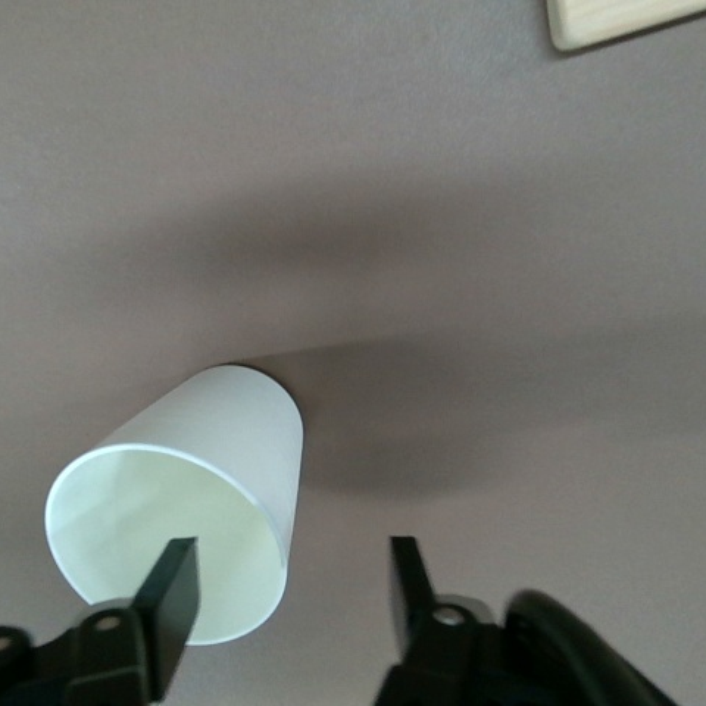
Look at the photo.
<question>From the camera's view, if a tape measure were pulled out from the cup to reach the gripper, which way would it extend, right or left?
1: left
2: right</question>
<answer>2</answer>
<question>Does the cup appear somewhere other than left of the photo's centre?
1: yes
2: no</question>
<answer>2</answer>
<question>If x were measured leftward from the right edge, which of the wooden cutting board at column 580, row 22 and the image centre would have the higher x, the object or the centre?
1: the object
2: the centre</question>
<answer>2</answer>
